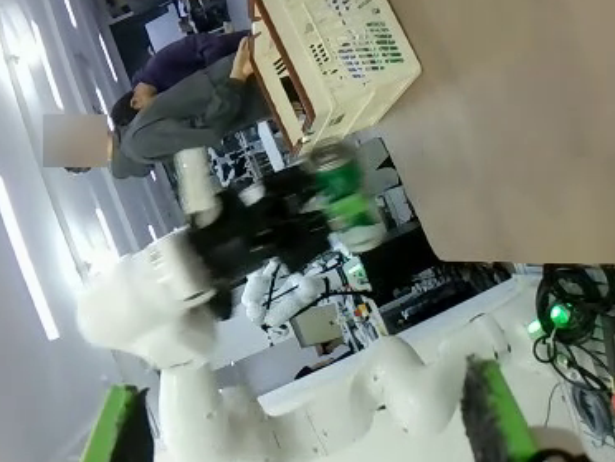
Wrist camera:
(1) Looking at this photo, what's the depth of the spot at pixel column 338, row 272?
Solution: It's 3.47 m away.
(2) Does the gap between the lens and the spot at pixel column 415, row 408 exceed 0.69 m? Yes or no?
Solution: yes
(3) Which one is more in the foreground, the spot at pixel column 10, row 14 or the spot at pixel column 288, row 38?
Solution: Closer: the spot at pixel column 288, row 38
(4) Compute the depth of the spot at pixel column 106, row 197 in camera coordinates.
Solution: That's 5.37 m.
